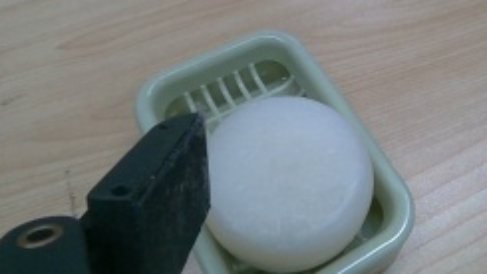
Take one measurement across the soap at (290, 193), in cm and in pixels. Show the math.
Actual size ~ 6.5 cm
Endpoints: (290, 98), (290, 271)
Size in the image = 271 - 98 = 173 px
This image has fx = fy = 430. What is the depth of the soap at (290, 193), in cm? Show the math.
Distance from the camera = focal length * actual size / size in the image = 430 * 6.5 / 173 = 16.2 cm
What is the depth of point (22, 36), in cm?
25.2
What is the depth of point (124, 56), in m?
0.246
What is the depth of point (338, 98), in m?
0.197
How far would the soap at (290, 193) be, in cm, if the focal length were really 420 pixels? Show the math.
Distance from the camera = focal length * actual size / size in the image = 420 * 6.5 / 173 = 15.8 cm
